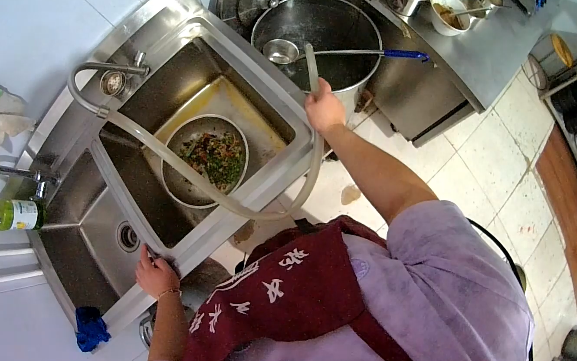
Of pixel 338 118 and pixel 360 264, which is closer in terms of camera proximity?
pixel 360 264

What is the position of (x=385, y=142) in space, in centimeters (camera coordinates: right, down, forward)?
(56.0, -22.2, 146.3)

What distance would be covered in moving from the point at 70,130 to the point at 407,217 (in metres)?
0.89

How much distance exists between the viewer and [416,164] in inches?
56.37

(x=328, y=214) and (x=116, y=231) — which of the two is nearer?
(x=116, y=231)

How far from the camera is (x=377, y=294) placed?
0.21 meters

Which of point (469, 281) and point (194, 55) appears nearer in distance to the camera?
point (469, 281)

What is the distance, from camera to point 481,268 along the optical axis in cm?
17.5

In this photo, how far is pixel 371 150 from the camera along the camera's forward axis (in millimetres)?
429

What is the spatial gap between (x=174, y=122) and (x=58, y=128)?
41.2cm

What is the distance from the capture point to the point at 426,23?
2.257ft

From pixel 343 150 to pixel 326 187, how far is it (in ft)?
2.95

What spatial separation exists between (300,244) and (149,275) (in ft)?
1.34

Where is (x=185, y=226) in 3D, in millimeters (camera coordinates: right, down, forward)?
(-335, 149, 816)

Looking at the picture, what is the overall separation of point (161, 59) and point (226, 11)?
0.846ft

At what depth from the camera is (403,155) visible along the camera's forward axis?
1434mm

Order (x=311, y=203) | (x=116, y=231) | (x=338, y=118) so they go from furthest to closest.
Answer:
(x=311, y=203), (x=116, y=231), (x=338, y=118)

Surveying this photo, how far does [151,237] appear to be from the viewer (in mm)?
563

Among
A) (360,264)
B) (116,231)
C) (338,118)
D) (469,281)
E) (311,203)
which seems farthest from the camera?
(311,203)

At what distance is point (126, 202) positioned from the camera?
1.892 ft

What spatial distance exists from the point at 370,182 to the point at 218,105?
0.61m

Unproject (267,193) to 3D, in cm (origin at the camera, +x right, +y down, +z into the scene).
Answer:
(-4.4, 2.8, 56.1)

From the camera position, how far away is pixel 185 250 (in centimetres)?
55.9
